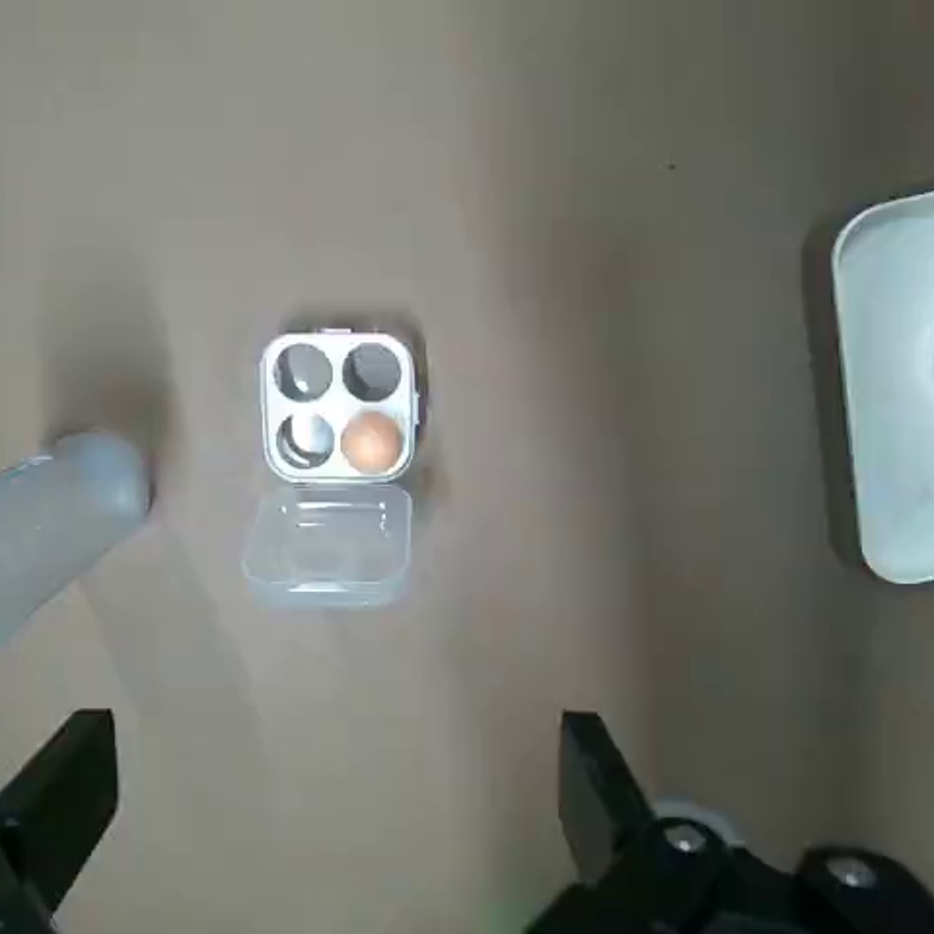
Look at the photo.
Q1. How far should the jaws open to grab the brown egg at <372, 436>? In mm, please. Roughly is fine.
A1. 41 mm

